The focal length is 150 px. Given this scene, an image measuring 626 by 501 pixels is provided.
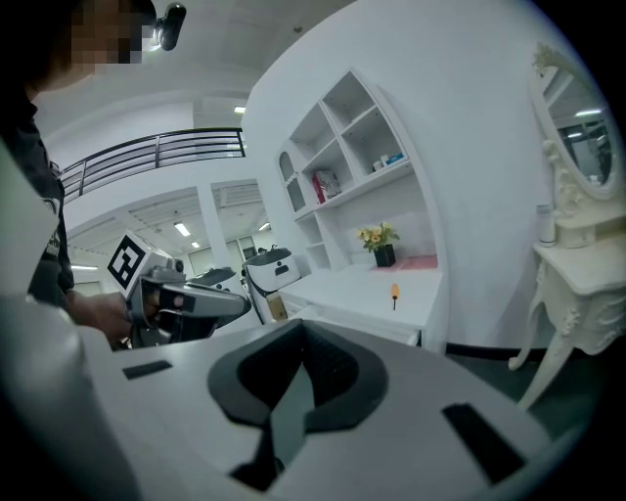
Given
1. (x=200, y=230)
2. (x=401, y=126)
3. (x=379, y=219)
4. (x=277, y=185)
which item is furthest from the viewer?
(x=200, y=230)

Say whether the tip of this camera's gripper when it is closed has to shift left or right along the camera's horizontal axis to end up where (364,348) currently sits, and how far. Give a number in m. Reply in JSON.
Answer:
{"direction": "right", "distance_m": 0.038}

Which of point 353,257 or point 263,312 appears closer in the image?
point 353,257

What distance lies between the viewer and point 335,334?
85 millimetres

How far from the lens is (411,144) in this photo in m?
0.57

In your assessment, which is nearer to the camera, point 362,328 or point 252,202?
point 362,328

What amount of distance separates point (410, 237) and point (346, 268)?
0.52 metres

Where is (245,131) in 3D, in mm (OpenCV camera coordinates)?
(-1085, -2138, 2144)

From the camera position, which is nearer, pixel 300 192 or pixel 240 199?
pixel 300 192

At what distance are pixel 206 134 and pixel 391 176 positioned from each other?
10.597 ft

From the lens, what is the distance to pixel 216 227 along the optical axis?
76.14 inches

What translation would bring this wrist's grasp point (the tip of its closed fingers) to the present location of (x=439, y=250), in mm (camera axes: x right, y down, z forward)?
(597, -47, 415)

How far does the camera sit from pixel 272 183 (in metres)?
1.89

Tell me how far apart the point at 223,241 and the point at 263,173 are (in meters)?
1.16

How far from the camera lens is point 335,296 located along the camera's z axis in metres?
0.72

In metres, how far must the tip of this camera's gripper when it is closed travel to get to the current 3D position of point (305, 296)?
0.78

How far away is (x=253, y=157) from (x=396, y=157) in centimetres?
232.1

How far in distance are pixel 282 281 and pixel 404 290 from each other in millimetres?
1245

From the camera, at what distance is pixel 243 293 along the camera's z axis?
4.683ft

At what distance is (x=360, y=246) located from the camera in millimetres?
1145

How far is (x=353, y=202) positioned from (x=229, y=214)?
3.56 metres

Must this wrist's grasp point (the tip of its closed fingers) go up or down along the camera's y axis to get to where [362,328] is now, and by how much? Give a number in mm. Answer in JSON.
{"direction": "down", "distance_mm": 281}

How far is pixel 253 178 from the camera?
2.29 m

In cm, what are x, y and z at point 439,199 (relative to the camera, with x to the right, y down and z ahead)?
(72.3, -27.4, 61.5)

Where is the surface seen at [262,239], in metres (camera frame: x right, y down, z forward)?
(-1.242, -0.298, 4.122)

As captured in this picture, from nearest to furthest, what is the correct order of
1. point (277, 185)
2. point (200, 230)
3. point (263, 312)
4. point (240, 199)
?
1. point (263, 312)
2. point (277, 185)
3. point (240, 199)
4. point (200, 230)

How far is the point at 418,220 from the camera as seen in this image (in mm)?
752
